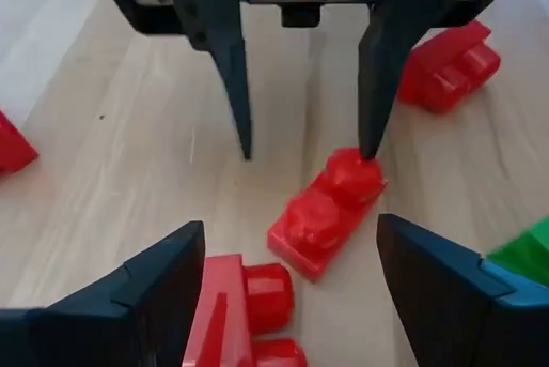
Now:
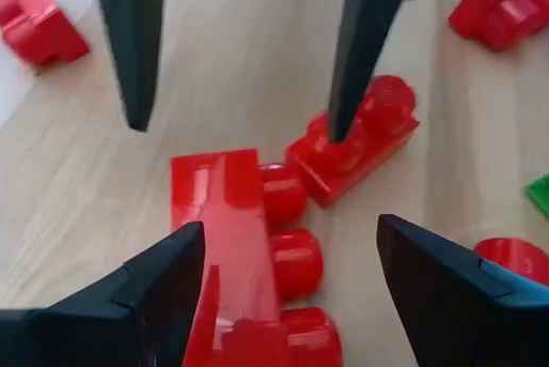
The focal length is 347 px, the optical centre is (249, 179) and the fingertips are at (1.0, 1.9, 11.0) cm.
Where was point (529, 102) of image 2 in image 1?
[475, 161]
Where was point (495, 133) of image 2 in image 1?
[449, 198]
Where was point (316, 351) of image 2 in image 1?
out of view
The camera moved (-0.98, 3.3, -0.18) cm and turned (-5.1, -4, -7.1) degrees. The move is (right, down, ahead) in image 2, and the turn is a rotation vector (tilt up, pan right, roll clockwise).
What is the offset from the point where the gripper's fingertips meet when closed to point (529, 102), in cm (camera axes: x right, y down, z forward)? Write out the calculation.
Match in image 1: (475, 161)
Lens distortion: small
Without the rotation = (475, 161) rotated by (5.1, 4, 7.1) degrees = (515, 160)
Disparity in y = 160 - 102 = 58 px
Pixels from centre = 160 - 179 = -19 px
Depth = (focal length * move down - pixels from centre * move ahead) / disparity = (347 * 3.3 - (-19) * (-0.18)) / 58 = (1145.1 - 3.42) / 58 = 1141.68 / 58 = 19.7 cm
Right of the camera: about 16.1 cm
Down from the camera: about -4.5 cm
Offset = (right, down, depth) - fingertips = (16.1, -4.5, 19.7) - (1.0, 1.9, 11.0) = (15.1, -6.4, 8.7) cm
Is that point where the fingertips would close? no
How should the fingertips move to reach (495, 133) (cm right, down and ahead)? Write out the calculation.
Match in image 1: (449, 198)
Lens distortion: small
Without the rotation = (449, 198) rotated by (5.1, 4, 7.1) degrees = (480, 194)
Disparity in y = 194 - 133 = 61 px
Pixels from centre = 194 - 179 = 15 px
Depth = (focal length * move down - pixels from centre * move ahead) / disparity = (347 * 3.3 - 15 * (-0.18)) / 61 = (1145.1 - (-2.7)) / 61 = 1147.8 / 61 = 18.8 cm
Right of the camera = (x - centre x) * depth / focal length = (495 - 249) * 18.8 / 347 = 13.3 cm
Down from the camera = (y - centre y) * depth / focal length = (133 - 179) * 18.8 / 347 = -2.5 cm
Offset = (right, down, depth) - fingertips = (13.3, -2.5, 18.8) - (1.0, 1.9, 11.0) = (12.3, -4.4, 7.8) cm
Is that point where the fingertips would close? no
